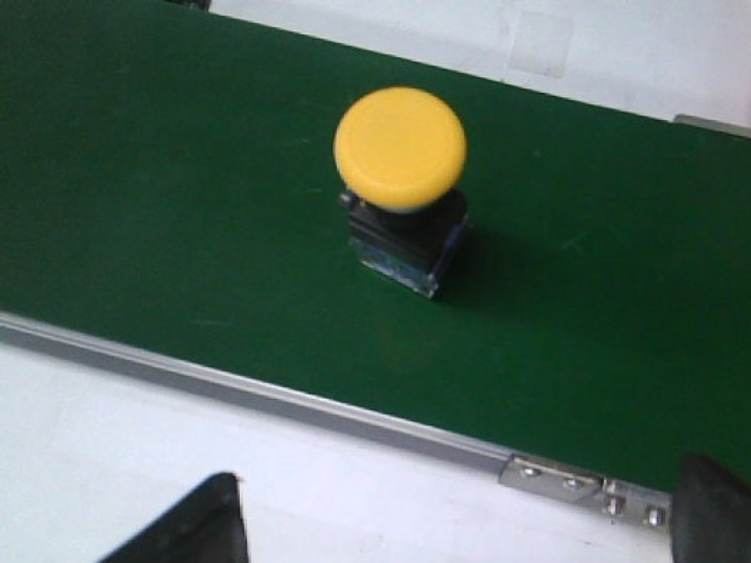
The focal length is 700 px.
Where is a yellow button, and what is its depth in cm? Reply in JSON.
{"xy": [401, 142], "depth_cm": 19.2}
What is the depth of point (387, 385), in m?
0.258
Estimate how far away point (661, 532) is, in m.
0.312
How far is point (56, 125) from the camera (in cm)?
28.8
